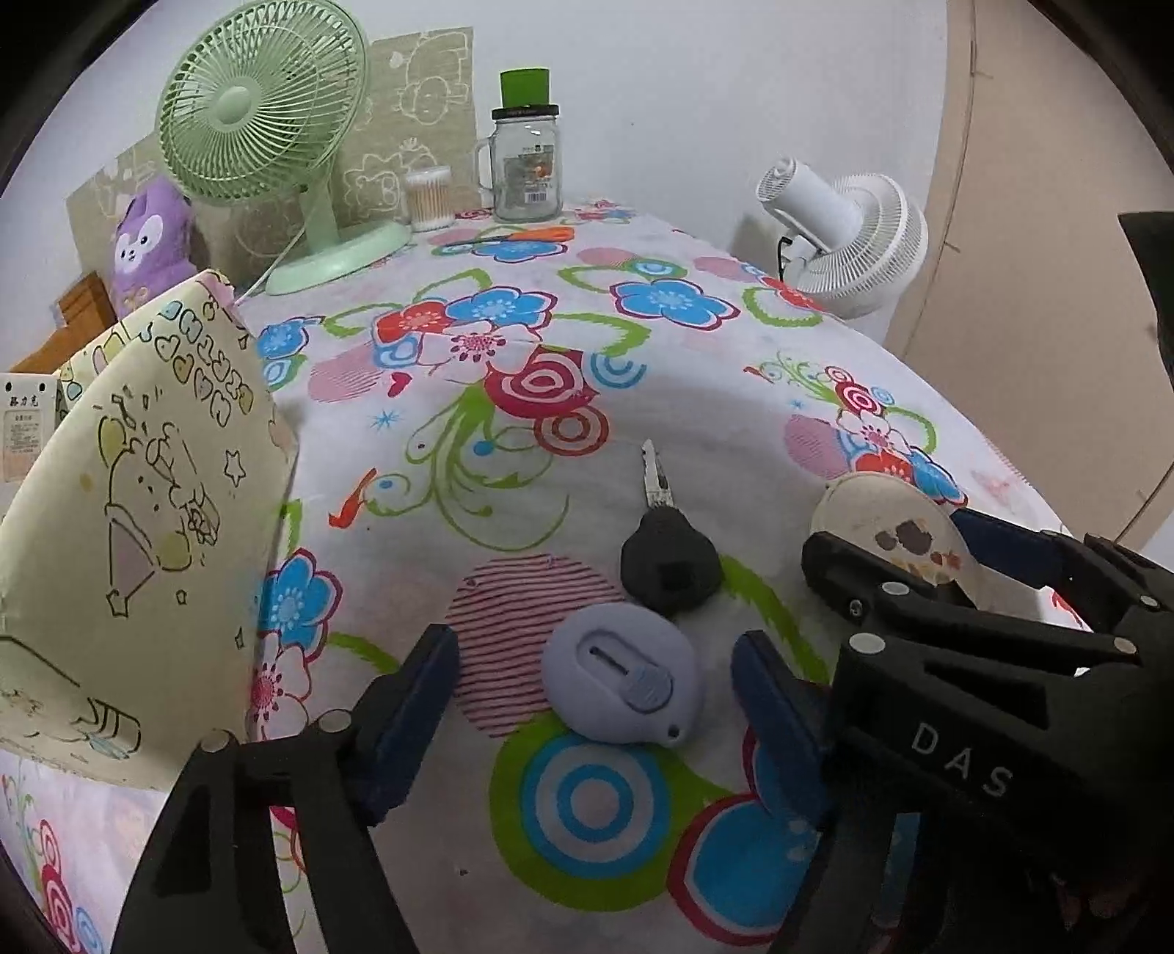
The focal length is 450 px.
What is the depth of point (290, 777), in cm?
5.5
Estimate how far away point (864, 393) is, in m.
0.209
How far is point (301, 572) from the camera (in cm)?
13.6
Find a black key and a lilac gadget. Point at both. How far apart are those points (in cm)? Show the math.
Black key: at (668, 562), depth ~ 13.6 cm
Lilac gadget: at (621, 679), depth ~ 10.7 cm
Difference in the image plane ~ 3.1 cm
Depth difference = 13.6 - 10.7 = 2.9 cm
Distance = sqrt(difference in the image plane**2 + depth difference**2) = sqrt(3.1**2 + 2.9**2) = 4.2 cm
